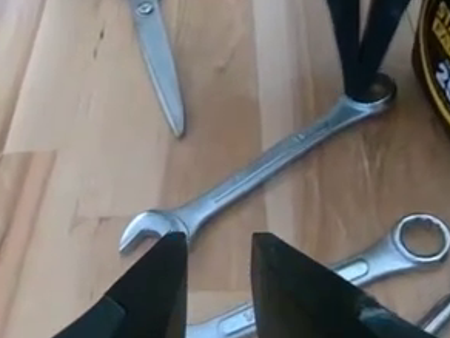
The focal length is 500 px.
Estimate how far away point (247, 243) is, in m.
0.204
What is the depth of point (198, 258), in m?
0.205
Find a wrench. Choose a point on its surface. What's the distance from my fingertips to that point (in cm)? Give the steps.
Where the fingertips would meet: pixel (223, 248), depth ≈ 10.9 cm
Wrench: pixel (310, 138), depth ≈ 22.3 cm
Ahead = object depth - fingertip depth = 22.3 - 10.9 = 11.4 cm
Right of the fingertips ≈ 5.0 cm
Down from the fingertips ≈ -3.0 cm
Straight-line distance = sqrt(ahead^2 + right^2 + down^2) = sqrt(11.4^2 + 5.0^2 + (-3.0)^2) = 12.8 cm
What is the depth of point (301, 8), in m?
0.274
